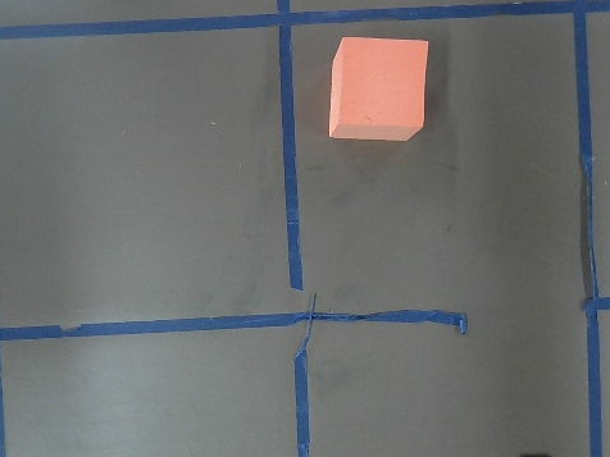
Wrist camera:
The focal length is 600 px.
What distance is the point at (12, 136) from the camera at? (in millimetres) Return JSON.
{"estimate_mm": 465}

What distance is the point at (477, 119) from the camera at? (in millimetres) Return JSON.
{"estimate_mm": 482}

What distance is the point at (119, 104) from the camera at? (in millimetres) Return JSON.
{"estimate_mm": 469}

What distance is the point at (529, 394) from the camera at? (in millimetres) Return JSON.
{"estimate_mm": 479}

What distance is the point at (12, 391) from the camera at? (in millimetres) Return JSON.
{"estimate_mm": 462}

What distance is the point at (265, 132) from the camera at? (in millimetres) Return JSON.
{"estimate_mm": 474}

